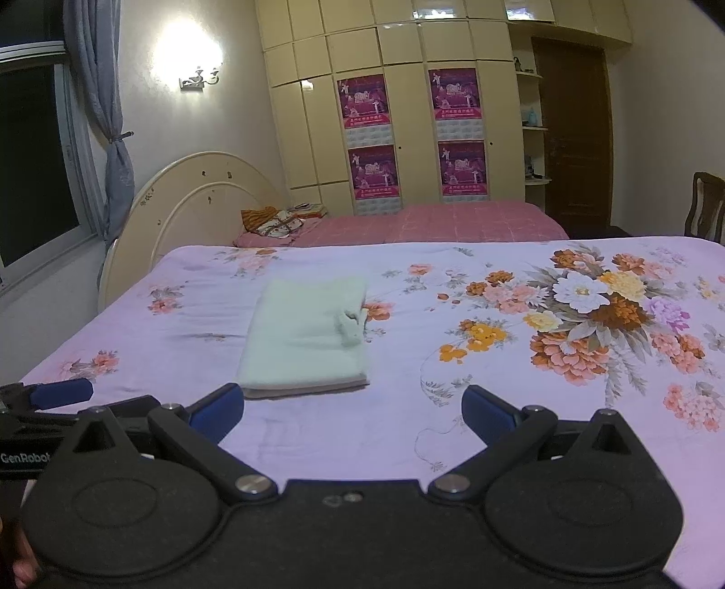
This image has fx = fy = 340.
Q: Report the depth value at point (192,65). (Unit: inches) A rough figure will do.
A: 57 inches.
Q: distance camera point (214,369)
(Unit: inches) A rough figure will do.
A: Maybe 20 inches.
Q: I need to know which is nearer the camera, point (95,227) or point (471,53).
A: Point (95,227).
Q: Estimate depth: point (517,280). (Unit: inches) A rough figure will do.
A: Approximately 24 inches.
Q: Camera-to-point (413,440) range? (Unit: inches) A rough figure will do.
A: Looks like 14 inches.
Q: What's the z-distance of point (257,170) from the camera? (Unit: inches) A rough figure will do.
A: I'd say 87 inches.
